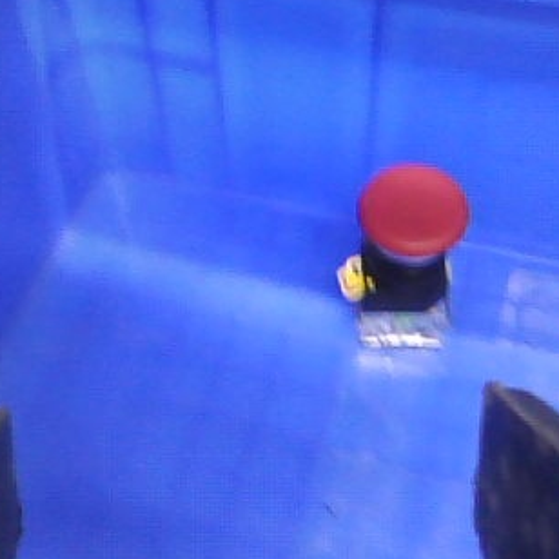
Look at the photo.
Could you tell me the width of the dark red domed button @ 412,205?
1.5 inches
Looking at this photo, what's the depth of the dark red domed button @ 412,205?
(a) 6.6 inches
(b) 12.3 inches
b
